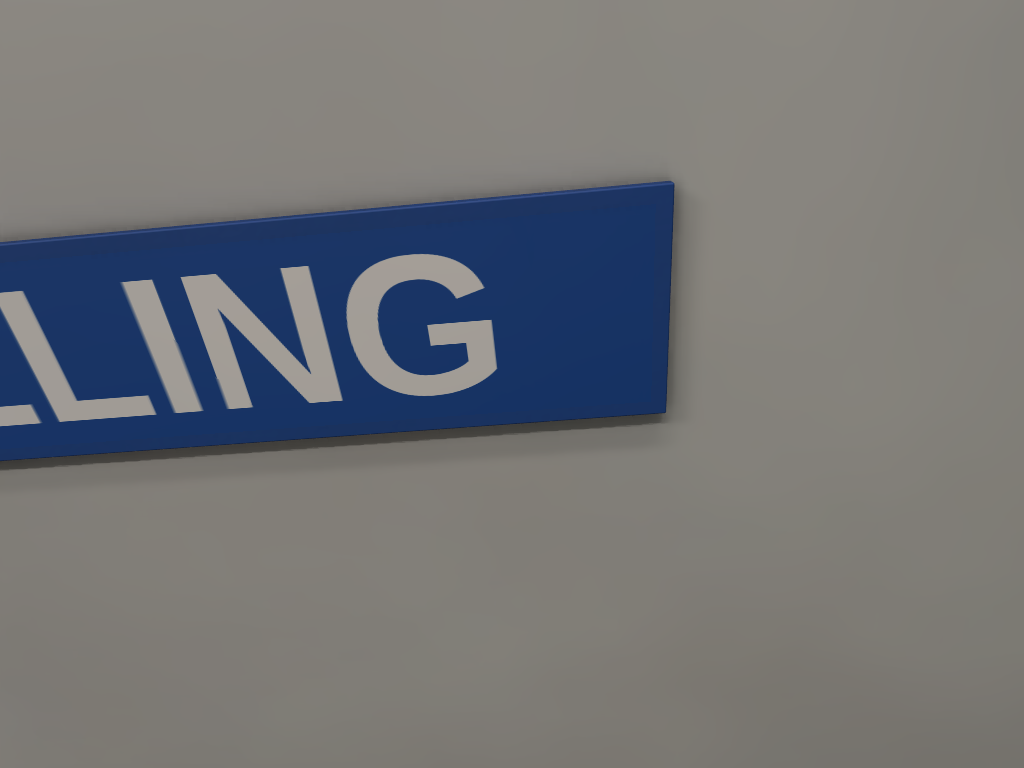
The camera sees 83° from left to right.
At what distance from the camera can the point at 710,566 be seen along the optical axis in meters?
0.218

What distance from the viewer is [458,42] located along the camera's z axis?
140 mm

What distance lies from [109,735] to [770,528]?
0.308 m

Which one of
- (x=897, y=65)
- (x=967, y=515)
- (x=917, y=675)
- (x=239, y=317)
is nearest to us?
(x=897, y=65)

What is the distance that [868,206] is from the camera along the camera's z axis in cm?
15.7

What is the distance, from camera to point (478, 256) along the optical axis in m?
0.160

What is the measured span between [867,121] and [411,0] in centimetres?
11.7

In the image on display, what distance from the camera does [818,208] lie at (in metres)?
0.158

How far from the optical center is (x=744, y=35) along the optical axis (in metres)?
0.139

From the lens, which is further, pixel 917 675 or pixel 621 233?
pixel 917 675

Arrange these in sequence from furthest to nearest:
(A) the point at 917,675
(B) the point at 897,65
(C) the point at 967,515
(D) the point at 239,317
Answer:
(A) the point at 917,675, (C) the point at 967,515, (D) the point at 239,317, (B) the point at 897,65

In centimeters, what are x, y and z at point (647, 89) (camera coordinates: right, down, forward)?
(3.4, -7.4, 14.5)

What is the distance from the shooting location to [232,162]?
154mm

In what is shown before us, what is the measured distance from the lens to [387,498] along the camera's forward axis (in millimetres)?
204

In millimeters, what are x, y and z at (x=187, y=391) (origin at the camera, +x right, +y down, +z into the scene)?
(-101, 2, 180)

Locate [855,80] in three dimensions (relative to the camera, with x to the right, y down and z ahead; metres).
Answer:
(0.085, -0.075, 0.143)

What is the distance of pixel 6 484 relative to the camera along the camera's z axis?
0.203 m

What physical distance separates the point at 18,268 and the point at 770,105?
208 mm

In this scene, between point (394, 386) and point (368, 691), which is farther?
point (368, 691)

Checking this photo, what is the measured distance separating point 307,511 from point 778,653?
19.8cm

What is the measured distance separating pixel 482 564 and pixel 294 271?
125 millimetres

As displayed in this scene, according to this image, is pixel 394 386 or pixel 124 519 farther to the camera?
pixel 124 519

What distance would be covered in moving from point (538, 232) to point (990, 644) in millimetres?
251
